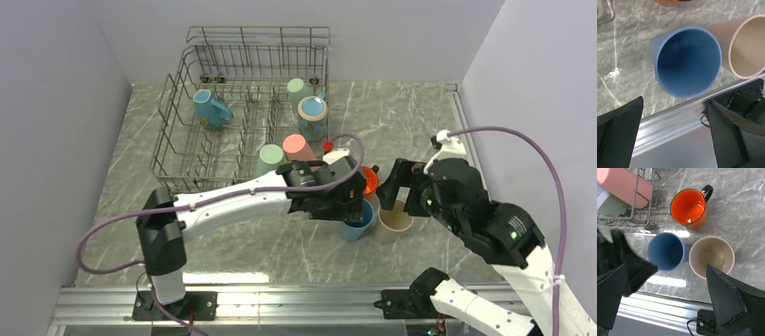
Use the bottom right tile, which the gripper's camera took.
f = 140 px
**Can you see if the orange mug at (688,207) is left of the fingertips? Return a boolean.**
False

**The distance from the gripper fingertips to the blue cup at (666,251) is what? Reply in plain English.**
Close to 24.1 centimetres.

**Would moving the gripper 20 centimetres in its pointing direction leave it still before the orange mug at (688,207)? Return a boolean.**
True

